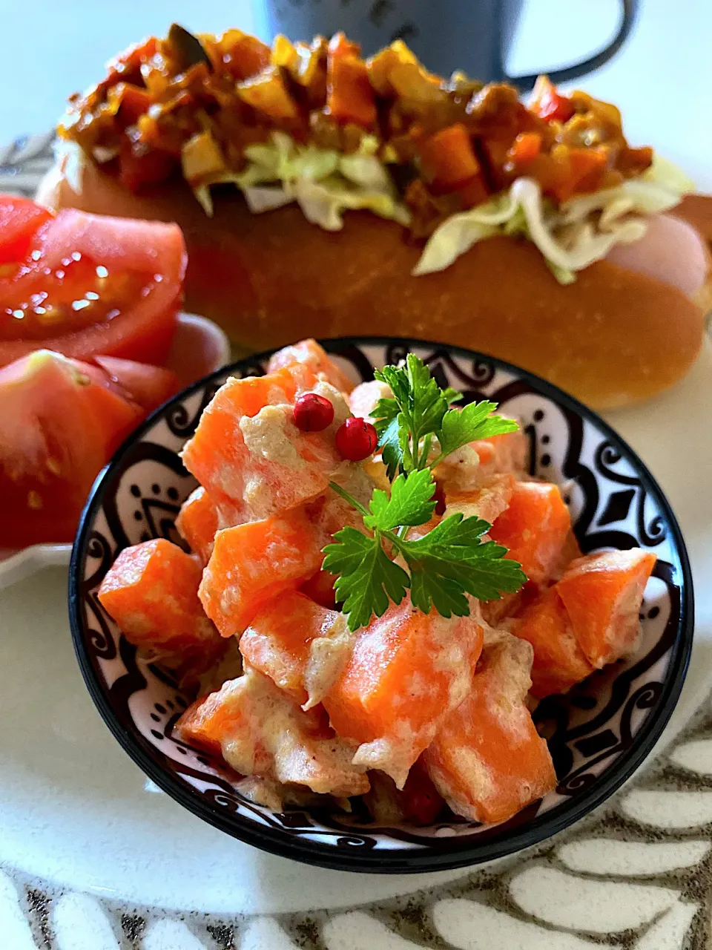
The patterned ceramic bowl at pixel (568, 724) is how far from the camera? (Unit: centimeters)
20.7 cm
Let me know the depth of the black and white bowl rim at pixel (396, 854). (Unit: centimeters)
18.0 cm
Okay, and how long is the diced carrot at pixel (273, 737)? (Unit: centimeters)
3.1 cm
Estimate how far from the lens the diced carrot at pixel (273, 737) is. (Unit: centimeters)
19.3 cm
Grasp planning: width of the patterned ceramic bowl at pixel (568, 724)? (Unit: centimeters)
10.8 cm
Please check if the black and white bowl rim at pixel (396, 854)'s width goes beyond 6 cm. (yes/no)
yes
